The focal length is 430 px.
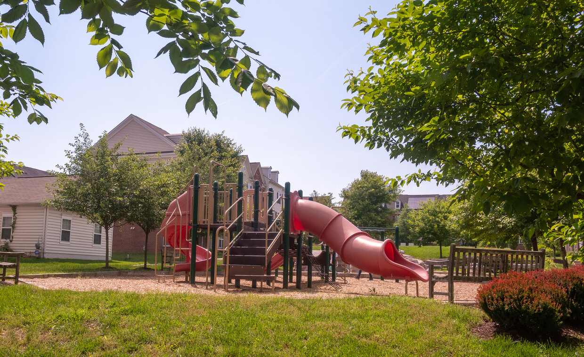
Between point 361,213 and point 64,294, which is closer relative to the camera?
point 64,294

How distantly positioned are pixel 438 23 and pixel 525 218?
1295 cm

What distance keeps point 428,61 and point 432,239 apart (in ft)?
98.2

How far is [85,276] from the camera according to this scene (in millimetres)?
13320

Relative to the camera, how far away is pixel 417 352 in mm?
5238

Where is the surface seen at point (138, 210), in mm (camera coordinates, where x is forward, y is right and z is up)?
(17391, -6209, -1284)

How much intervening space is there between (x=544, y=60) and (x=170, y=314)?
5706 mm

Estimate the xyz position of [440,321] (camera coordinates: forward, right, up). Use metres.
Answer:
(6.37, 2.20, -2.11)

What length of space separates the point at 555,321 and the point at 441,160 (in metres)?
2.70

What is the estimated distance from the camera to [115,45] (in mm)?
3299

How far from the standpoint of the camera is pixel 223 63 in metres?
2.88

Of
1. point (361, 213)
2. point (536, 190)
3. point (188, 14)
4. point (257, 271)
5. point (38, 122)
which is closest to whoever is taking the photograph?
point (188, 14)

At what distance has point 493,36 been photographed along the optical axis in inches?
205

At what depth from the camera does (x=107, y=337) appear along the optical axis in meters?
5.65

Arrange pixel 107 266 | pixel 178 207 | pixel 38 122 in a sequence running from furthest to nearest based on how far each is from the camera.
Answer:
pixel 107 266, pixel 178 207, pixel 38 122

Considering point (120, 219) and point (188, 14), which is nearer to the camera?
point (188, 14)

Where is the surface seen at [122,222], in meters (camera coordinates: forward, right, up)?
(31.05, -12.20, -3.17)

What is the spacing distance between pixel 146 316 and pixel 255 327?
1668mm

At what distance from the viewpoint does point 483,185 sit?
14.8 ft

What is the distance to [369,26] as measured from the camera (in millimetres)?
6602

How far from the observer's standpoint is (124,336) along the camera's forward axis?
5.66 meters

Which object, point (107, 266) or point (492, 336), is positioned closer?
point (492, 336)

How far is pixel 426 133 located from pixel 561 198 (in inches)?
90.6
